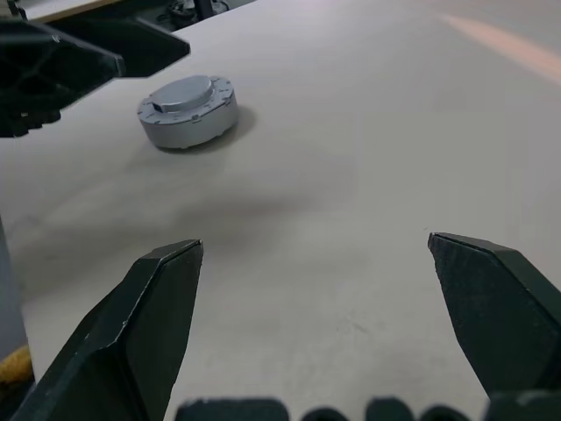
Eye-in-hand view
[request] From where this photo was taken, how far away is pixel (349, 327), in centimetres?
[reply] 16.9 centimetres.
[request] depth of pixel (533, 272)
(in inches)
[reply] The camera is 2.8 inches from pixel (533, 272).
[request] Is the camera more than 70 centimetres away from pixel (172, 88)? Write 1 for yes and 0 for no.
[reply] 0
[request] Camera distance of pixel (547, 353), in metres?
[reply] It's roughly 0.063 metres from the lens.
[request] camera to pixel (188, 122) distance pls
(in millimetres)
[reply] 291 millimetres from the camera.
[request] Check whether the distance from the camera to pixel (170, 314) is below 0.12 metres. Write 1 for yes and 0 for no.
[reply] 1
